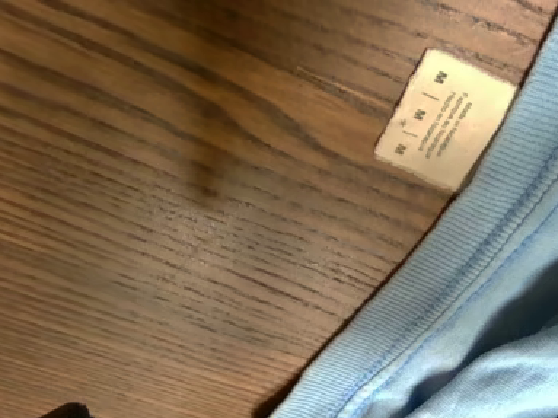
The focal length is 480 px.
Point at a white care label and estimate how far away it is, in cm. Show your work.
Position in the image: (445, 123)
Edge pixels: (416, 175), (473, 67)
Apparent size = sqrt((473 - 416)^2 + (175 - 67)^2) = 122 px
Physical size: about 2.6 cm
Depth = focal length * physical size / apparent size = 480 * 2.6 / 122 = 10.2 cm
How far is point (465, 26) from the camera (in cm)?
9.6
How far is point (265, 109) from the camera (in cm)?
10.6
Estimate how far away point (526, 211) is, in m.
0.119
